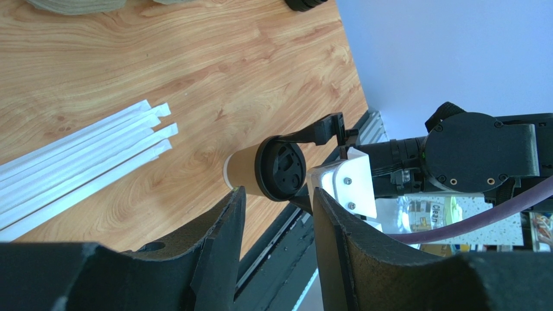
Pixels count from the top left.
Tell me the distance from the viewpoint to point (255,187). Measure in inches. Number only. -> 14.4
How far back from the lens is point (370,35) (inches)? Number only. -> 29.9
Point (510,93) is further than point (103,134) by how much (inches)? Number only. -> 15.5
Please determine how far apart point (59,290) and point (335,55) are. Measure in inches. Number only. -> 29.4
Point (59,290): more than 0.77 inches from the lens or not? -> yes
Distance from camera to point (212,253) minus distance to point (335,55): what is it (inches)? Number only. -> -24.8
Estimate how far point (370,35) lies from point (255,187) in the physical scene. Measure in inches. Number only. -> 24.1
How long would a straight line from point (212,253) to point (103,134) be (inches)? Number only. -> 11.3
